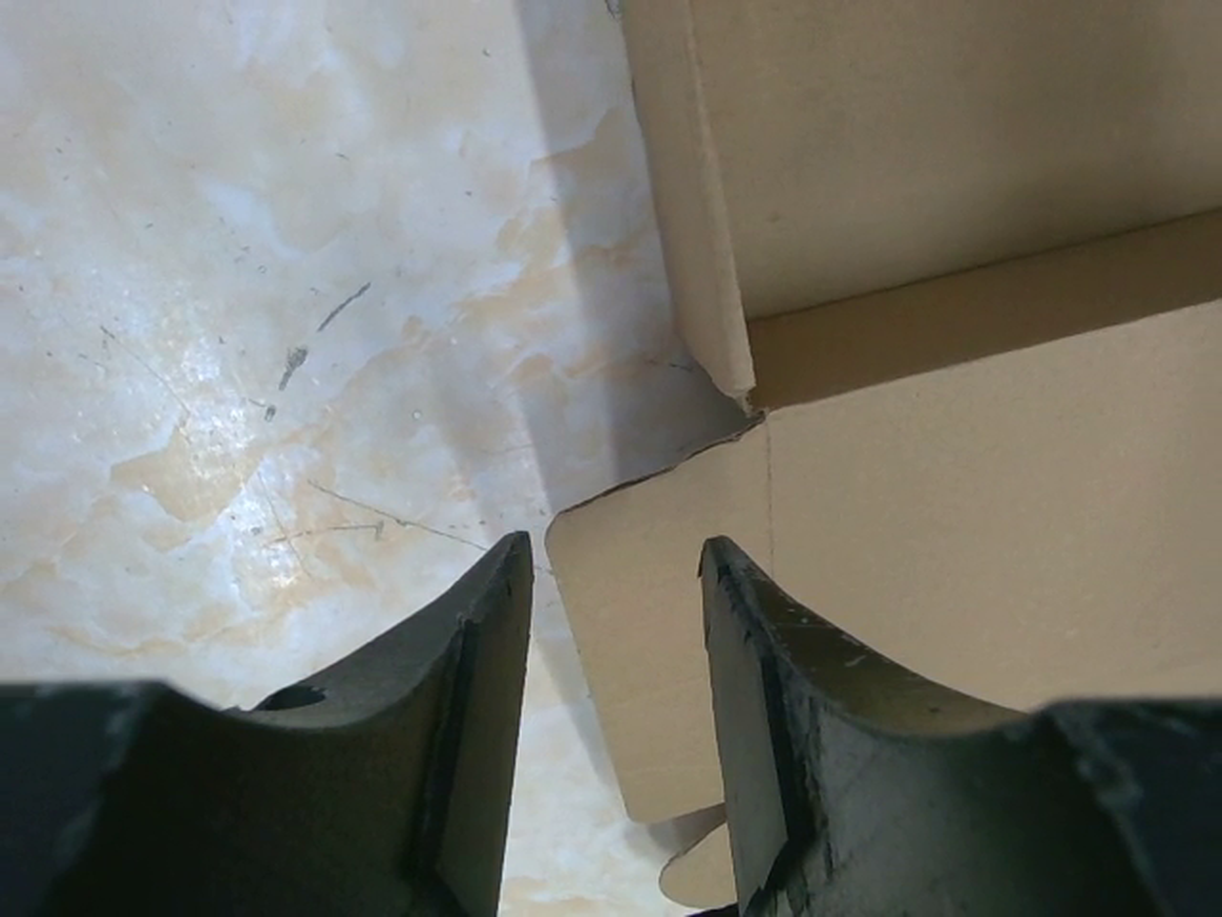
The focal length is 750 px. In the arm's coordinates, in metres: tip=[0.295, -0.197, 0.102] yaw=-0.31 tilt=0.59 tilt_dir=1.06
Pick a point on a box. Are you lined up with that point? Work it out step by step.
Box: pixel (940, 220)
Spot straight below the gripper: (609, 500)
Error right in the picture ≈ 0.107 m
Error up in the picture ≈ 0.065 m
Picture right, in the arm's axes = (cos(yaw), sin(yaw)) = (cos(-0.31), sin(-0.31)) = (0.952, -0.305)
Picture up, in the arm's axes = (-sin(yaw), cos(yaw)) = (0.305, 0.952)
Move = error right × picture right + error up × picture up = 0.107 × (0.952, -0.305) + 0.065 × (0.305, 0.952) = (0.122, 0.029) m
New position = tip + move = (0.295, -0.197) + (0.122, 0.029) = (0.417, -0.168) m
Distance to move = √(0.122² + 0.029²) = 0.125 m
Lined up (within 0.02 m)? 0.125 ≥ 0.02, so no
